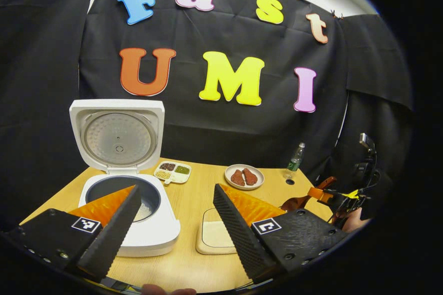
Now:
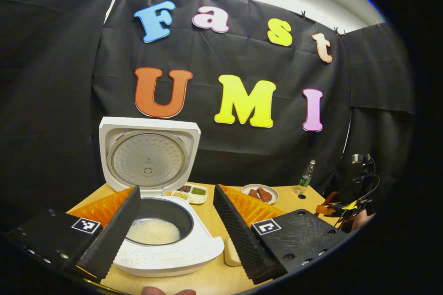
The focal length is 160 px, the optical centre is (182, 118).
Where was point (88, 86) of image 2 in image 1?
[76, 70]
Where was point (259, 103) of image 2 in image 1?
[246, 80]
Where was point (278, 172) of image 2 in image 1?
[267, 153]
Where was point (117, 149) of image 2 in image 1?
[87, 129]
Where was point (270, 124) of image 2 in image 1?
[258, 102]
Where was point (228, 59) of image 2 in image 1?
[213, 37]
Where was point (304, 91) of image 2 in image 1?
[296, 69]
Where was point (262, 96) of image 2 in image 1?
[250, 73]
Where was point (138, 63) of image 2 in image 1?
[122, 44]
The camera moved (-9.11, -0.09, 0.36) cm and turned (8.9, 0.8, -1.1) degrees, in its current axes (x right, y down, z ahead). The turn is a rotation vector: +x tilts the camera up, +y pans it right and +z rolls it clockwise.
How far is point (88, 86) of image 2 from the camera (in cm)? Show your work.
In image 1: (76, 70)
Lens distortion: too large to triangulate
Depth by eye ≈ 76.5 cm
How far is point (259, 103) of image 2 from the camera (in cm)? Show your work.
In image 1: (246, 80)
Lens distortion: too large to triangulate
Depth by eye ≈ 79.5 cm
